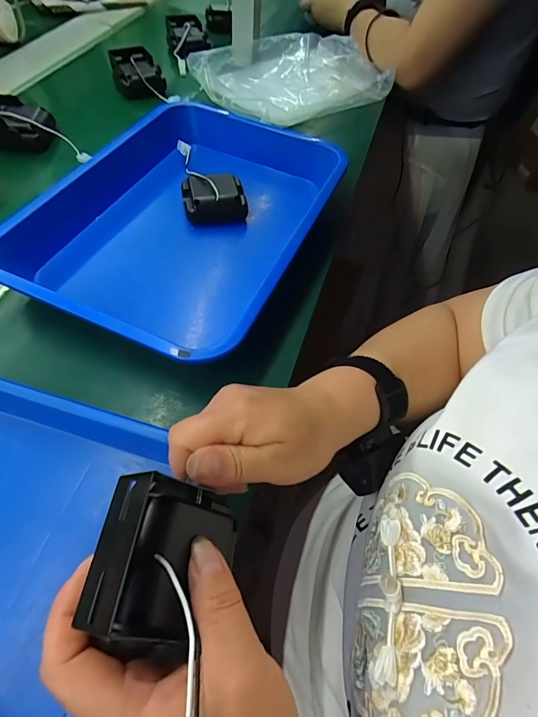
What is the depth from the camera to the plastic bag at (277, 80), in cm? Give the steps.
Edges: (187, 58), (392, 84)
True span across the view ≈ 34.7 cm
Span in pixels = √((392 - 187)² + (84 - 58)²) = 207 px
Focal length ≈ 380 px
Depth = focal length × true span / span in pixels = 380 × 34.7 / 207 = 63.7 cm
